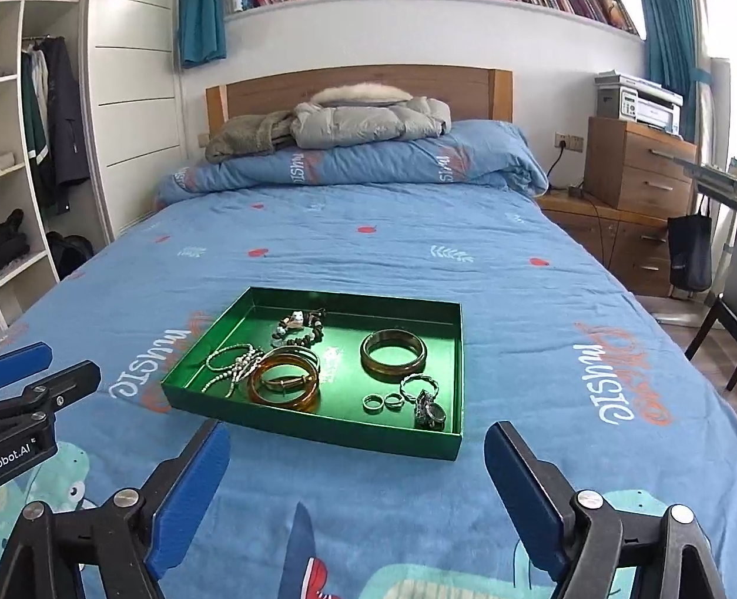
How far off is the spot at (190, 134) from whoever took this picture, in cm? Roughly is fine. 178 centimeters from the camera.
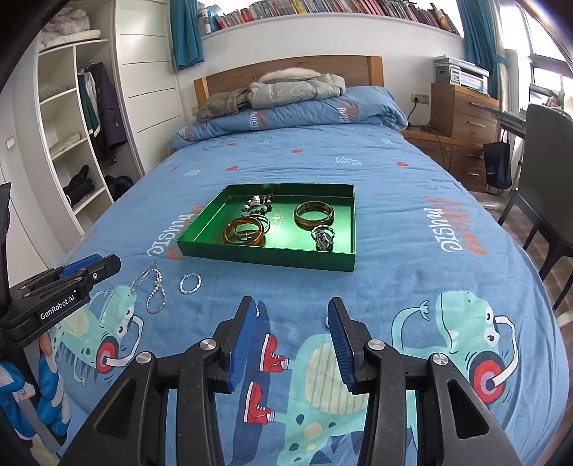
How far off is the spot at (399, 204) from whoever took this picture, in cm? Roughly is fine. 43 centimeters from the camera.
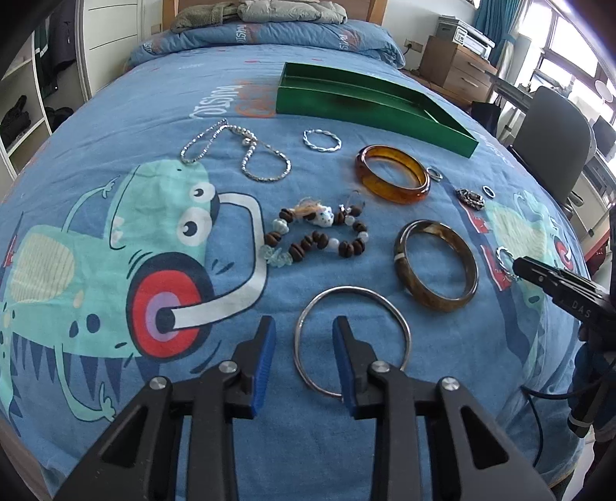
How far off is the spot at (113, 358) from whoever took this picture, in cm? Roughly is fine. 10 centimeters from the camera.
